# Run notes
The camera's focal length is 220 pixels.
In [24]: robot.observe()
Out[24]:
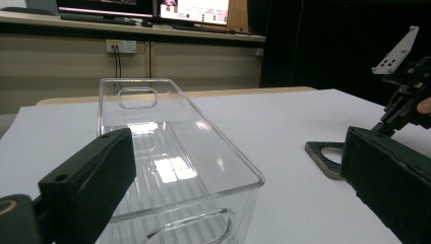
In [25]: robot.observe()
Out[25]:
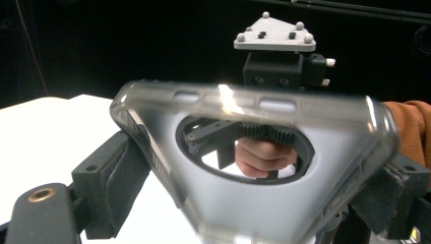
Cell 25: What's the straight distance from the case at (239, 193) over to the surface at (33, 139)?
~38.0 cm

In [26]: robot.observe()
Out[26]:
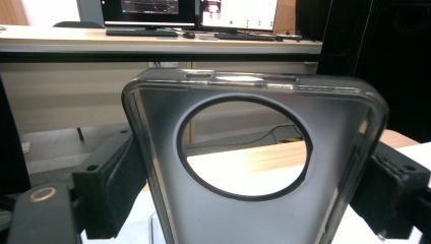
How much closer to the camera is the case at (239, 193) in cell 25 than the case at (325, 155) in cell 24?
23.9 cm

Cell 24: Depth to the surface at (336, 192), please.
~24.8 cm

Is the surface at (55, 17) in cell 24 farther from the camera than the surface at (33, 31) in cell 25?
Yes

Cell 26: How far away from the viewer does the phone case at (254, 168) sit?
~42.1 cm

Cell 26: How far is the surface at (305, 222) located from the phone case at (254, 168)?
~33.9 cm

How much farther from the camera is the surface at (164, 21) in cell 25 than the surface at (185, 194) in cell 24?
88.0 cm

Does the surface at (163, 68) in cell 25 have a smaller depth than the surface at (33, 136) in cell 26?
Yes

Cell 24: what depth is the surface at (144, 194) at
~22.1 cm

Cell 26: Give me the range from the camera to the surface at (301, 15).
~197.8 cm

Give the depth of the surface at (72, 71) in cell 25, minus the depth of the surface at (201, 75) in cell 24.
-40.3 cm

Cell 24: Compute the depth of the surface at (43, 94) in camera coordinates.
~125.3 cm

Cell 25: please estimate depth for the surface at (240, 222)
~8.2 cm

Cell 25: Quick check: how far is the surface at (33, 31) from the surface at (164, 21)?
~67.0 cm

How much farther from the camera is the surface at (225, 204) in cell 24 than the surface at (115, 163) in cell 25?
6.6 cm

